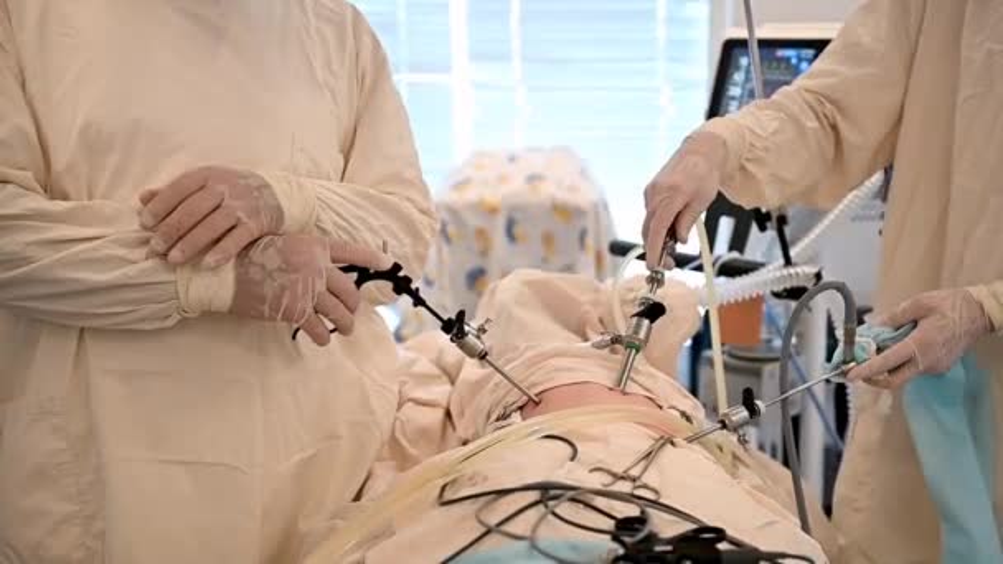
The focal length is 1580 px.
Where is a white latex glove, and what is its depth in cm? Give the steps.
Position in the image: (301, 282)
Edges: (236, 282), (386, 266)
Apparent span = sqrt((386 - 236)**2 + (282 - 266)**2) = 151 px
True span ~ 16.5 cm
Depth = focal length * true span / apparent span = 1580 * 16.5 / 151 = 172.6 cm
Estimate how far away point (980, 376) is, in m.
1.873
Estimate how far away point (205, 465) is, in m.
1.748
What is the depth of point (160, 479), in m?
1.733
